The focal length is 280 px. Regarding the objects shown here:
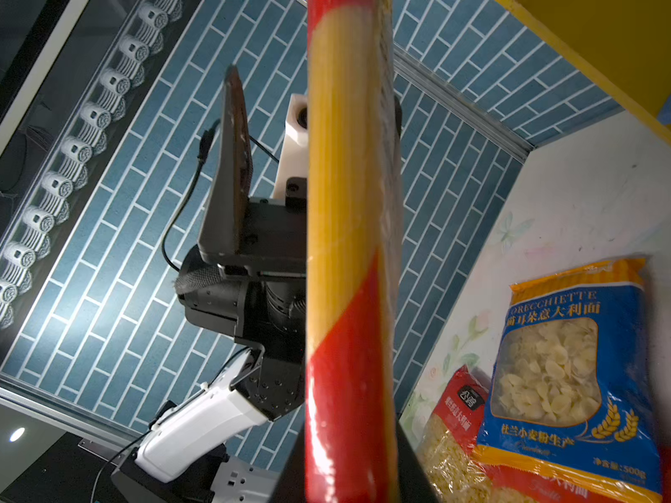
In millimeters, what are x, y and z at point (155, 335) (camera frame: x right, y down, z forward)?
(-401, 178, 647)

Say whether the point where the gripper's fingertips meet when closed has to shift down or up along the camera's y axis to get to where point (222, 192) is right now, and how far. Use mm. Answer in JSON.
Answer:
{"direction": "up", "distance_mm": 80}

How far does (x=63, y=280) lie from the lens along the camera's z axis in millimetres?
627

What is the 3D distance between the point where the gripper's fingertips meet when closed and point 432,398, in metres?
0.575

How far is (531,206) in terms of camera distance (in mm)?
582

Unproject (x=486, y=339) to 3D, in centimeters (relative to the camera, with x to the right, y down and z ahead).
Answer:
(28.4, 15.4, 51.6)

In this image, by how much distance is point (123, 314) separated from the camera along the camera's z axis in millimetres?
640

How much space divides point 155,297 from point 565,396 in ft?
2.428

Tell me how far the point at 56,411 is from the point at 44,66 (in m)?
1.759

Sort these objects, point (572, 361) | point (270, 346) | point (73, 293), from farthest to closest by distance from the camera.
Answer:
point (73, 293) > point (572, 361) > point (270, 346)

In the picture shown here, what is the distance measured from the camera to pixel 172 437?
0.975ft

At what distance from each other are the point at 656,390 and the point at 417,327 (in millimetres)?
464

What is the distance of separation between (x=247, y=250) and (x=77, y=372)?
743 millimetres

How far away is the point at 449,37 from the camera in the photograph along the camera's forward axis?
23.32 inches

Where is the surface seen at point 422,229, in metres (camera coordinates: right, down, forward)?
(0.224, -0.052, 0.716)

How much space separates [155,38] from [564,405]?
3.046ft

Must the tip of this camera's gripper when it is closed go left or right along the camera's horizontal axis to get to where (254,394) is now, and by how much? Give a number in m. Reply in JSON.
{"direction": "left", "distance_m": 0.076}

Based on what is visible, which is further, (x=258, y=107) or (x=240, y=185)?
(x=258, y=107)

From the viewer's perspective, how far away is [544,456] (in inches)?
11.00

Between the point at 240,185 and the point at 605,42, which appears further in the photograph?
the point at 605,42

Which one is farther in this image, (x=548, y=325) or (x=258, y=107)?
(x=258, y=107)

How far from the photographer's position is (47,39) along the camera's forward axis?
1.500 metres

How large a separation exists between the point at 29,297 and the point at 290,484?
2.771 feet

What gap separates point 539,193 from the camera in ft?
1.905

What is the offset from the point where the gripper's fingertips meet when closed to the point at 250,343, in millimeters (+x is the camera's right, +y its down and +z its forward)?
(-76, 22, 156)

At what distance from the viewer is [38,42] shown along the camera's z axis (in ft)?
4.893

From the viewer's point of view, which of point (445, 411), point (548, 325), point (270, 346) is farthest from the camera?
point (445, 411)
